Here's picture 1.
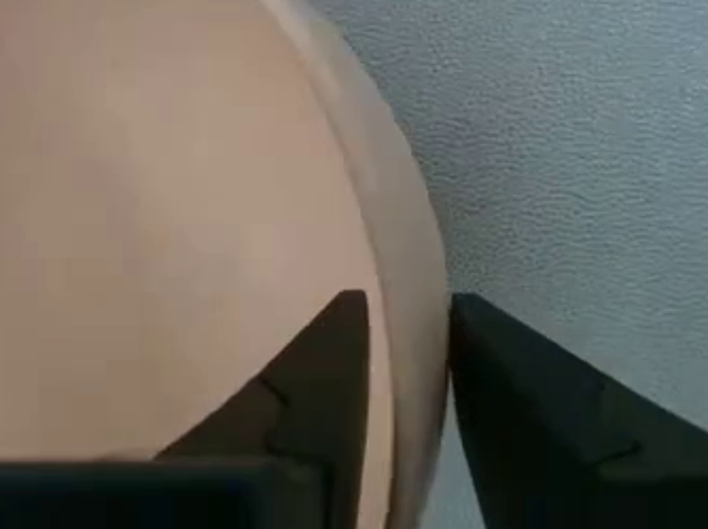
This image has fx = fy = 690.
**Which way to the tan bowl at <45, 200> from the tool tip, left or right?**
left

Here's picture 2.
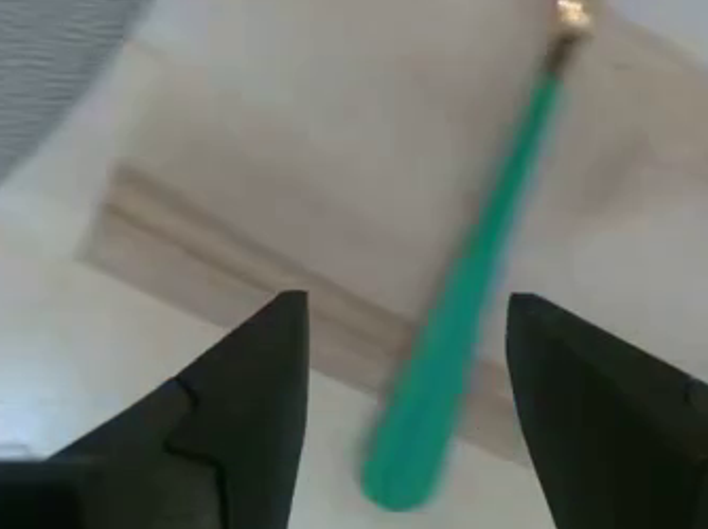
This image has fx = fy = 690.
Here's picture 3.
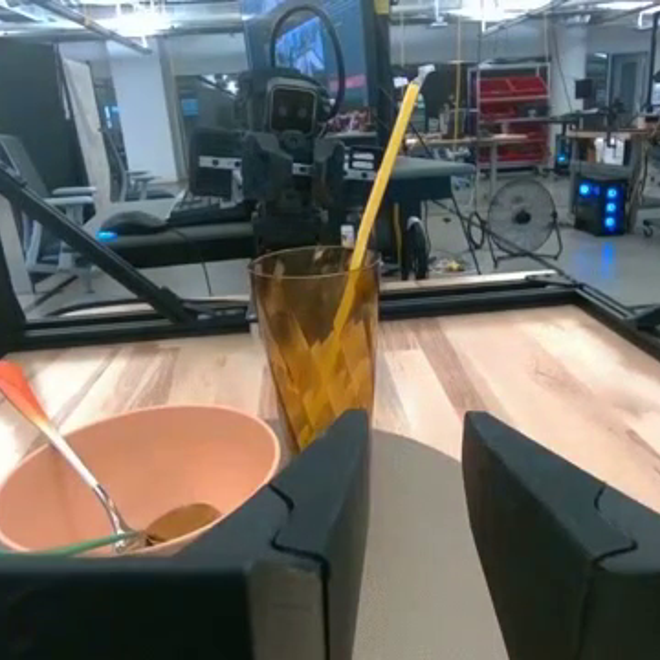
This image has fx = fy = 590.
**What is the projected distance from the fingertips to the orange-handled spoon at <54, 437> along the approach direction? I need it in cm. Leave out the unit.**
20.7

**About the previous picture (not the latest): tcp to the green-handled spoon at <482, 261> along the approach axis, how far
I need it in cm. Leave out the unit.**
1.7

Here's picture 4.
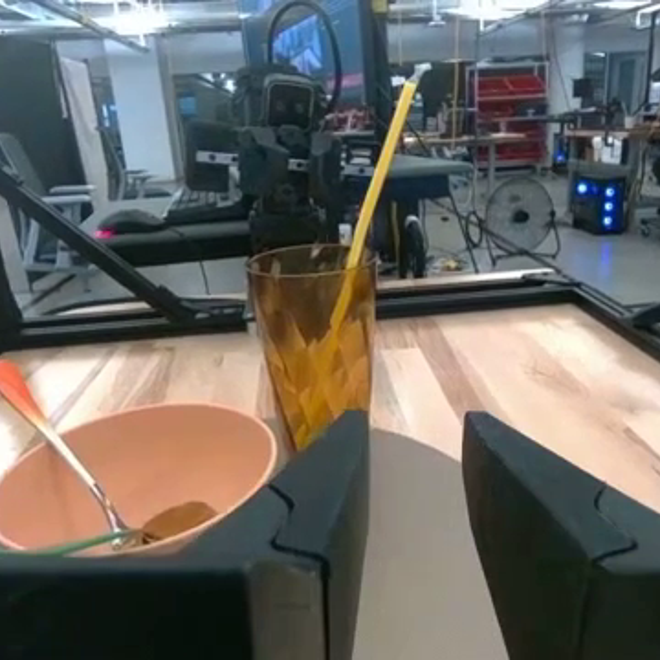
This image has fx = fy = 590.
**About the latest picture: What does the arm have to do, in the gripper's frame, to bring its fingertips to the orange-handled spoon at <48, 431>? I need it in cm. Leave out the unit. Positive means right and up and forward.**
[-19.7, -12.3, 20.9]

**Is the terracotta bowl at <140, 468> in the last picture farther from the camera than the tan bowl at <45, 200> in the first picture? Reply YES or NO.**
YES

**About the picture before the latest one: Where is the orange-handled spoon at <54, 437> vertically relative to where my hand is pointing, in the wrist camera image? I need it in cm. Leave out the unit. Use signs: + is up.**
-12.6

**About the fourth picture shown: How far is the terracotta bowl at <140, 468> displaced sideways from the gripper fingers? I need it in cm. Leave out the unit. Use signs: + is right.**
-15.2

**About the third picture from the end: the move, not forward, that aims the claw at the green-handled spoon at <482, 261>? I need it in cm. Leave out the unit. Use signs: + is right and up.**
[1.4, 0.1]

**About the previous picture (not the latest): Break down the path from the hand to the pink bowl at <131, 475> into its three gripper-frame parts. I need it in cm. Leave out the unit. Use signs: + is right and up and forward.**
[-15.7, -16.1, 22.0]

